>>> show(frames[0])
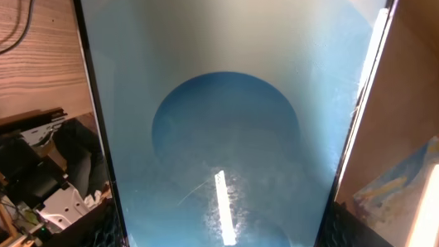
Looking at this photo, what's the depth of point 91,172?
69.3 in.
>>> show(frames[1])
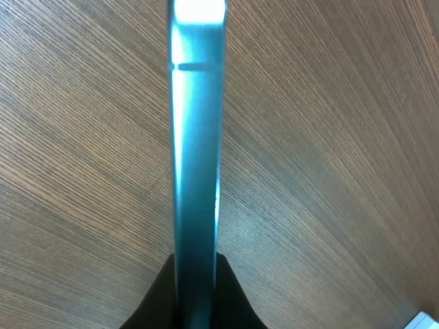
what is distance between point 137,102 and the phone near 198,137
7.8 in or so.
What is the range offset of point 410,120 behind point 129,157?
Roughly 4.7 in farther from the camera.
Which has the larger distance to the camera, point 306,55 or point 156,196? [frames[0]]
Probably point 156,196.
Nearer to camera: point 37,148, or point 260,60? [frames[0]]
Going with point 260,60.
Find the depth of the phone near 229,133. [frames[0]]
Roughly 3.0 in.
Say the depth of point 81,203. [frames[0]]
Roughly 19.2 in.
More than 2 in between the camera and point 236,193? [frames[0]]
Yes.
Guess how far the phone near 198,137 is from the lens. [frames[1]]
It's about 2.2 in away.
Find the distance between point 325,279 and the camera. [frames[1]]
Maybe 16.0 in.
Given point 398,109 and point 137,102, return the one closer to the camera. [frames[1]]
Pretty sure it's point 137,102.
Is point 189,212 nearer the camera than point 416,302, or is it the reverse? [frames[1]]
Point 189,212.
